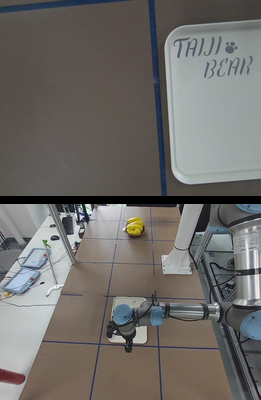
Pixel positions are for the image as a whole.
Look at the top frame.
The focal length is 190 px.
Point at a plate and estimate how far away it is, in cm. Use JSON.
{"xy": [216, 123], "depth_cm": 32.7}
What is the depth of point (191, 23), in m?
0.309
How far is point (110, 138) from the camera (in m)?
0.334
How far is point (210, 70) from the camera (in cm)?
31.6
